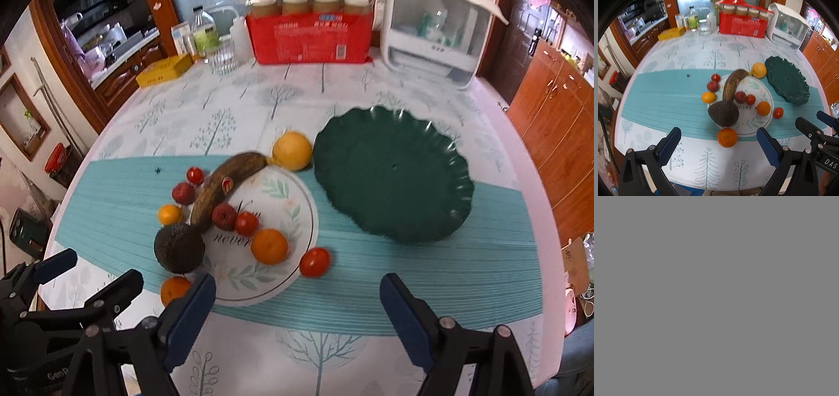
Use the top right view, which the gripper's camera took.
nearer of the empty dark green scalloped plate at [788, 80] and the orange at [763, 108]: The orange.
camera range to the yellow fruit at [758, 70]: 26 cm.
width of the tangerine at [727, 137] in scene: 5 cm.
